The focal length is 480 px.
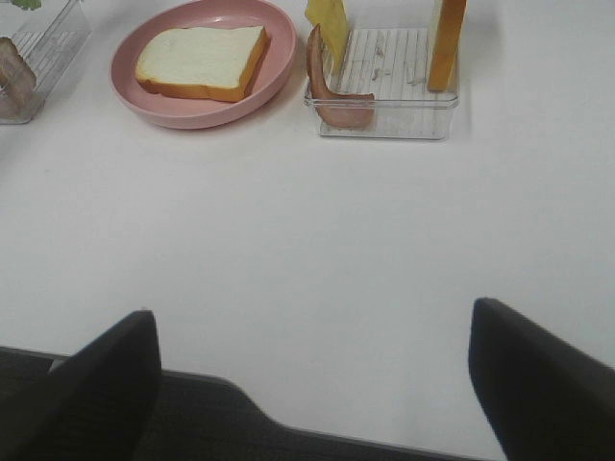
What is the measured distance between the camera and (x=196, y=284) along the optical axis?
1.258 ft

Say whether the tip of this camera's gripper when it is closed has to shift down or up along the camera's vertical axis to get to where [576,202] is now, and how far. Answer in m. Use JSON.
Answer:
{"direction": "up", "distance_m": 0.040}

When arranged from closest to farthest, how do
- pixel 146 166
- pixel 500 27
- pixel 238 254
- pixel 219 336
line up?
pixel 219 336, pixel 238 254, pixel 146 166, pixel 500 27

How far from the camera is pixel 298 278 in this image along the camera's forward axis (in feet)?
1.230

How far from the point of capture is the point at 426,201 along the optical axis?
401mm

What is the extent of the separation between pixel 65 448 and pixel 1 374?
34.8 centimetres

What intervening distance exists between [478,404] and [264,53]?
408 mm

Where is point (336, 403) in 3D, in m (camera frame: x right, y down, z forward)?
(0.019, 0.125, 0.318)

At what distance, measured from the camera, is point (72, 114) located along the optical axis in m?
0.528

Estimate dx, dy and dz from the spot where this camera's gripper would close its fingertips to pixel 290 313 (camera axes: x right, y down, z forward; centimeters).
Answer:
(-1.3, 4.4, 23.8)

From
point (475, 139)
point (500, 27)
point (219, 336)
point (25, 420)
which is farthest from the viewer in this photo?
point (500, 27)

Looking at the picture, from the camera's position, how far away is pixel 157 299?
0.380 metres

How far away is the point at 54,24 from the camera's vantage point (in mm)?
563

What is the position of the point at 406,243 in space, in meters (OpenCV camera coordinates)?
(0.078, 0.024, 0.380)

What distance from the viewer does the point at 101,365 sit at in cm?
9.0

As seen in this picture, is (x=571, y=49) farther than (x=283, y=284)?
Yes

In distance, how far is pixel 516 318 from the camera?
0.105m

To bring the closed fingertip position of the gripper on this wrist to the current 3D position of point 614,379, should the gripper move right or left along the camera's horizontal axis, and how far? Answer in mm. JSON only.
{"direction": "right", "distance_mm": 51}

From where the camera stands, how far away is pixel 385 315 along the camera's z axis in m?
0.348

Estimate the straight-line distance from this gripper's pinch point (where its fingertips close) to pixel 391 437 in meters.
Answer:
0.218

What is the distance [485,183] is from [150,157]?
313 mm

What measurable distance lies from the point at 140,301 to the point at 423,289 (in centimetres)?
21.9

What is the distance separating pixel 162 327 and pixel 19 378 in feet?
0.352

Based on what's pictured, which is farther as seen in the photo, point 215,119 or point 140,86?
point 140,86

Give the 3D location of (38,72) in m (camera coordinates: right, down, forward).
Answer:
(-0.302, -0.158, 0.545)

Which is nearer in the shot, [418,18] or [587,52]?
[587,52]

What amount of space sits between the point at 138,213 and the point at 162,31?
10.04 inches
